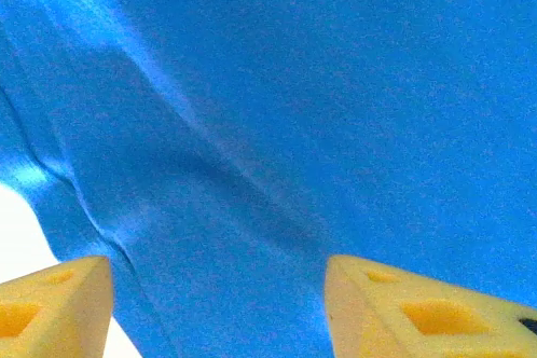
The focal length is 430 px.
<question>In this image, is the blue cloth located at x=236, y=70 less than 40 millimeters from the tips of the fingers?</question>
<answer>No.</answer>
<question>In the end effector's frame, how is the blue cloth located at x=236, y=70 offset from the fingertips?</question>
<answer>Right: 5 millimeters, then up: 32 millimeters, then forward: 46 millimeters.</answer>
